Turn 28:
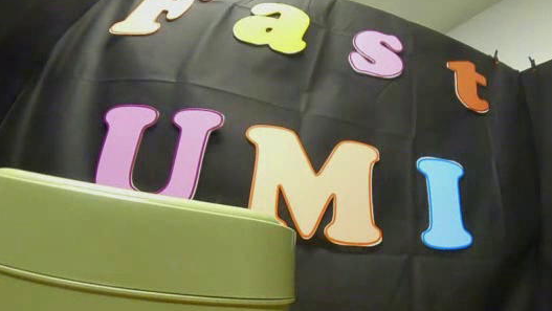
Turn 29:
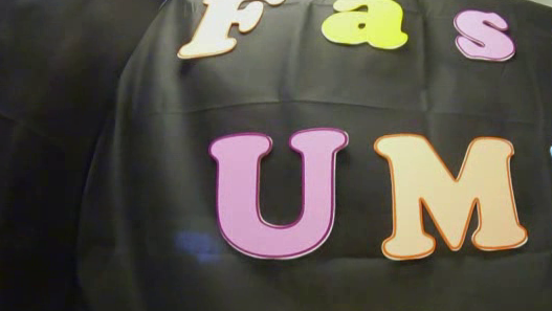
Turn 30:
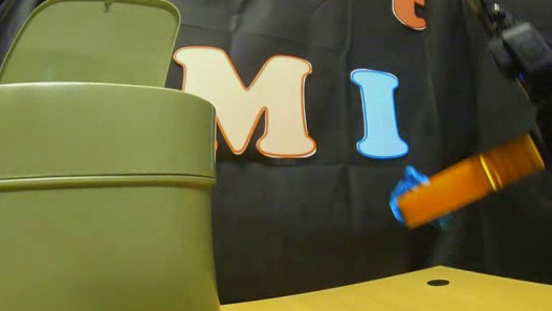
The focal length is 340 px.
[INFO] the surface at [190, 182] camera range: 15 centimetres
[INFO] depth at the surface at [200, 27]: 74 centimetres
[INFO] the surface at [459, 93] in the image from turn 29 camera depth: 70 centimetres
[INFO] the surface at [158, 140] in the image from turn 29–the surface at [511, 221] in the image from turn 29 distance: 83 centimetres
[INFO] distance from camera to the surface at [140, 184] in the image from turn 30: 13 centimetres
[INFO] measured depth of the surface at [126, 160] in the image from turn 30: 13 centimetres
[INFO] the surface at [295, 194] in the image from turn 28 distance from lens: 74 centimetres
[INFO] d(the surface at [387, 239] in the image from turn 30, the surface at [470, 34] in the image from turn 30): 99 centimetres
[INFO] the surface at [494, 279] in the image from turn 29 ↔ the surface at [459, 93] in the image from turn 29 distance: 50 centimetres
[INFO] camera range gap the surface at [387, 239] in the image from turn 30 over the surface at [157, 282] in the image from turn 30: 68 centimetres
